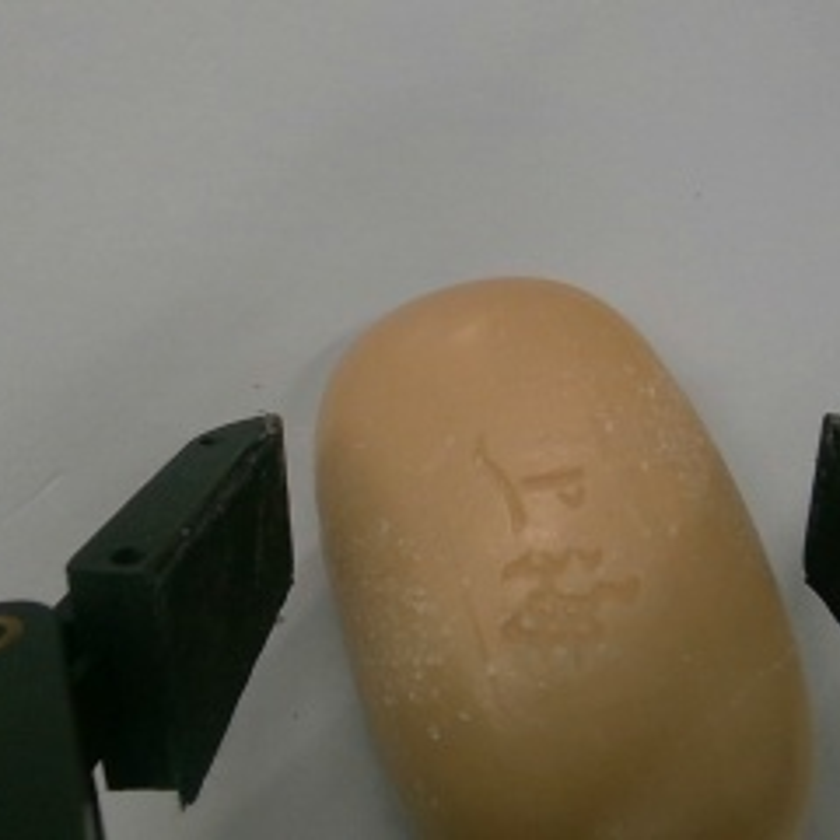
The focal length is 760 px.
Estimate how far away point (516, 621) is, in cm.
9.4
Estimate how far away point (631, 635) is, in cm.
9.3
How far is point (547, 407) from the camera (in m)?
0.106
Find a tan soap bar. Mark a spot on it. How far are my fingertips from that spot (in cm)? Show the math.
Where the fingertips would meet: pixel (534, 470), depth ≈ 11.4 cm
Tan soap bar: pixel (575, 659), depth ≈ 9.2 cm
Ahead = object depth - fingertip depth = 9.2 - 11.4 = -2.2 cm
Right of the fingertips ≈ 0.3 cm
Down from the fingertips ≈ 2.1 cm
Distance = √(ahead² + right² + down²) = √((-2.2)² + 0.3² + 2.1²) = 3.1 cm
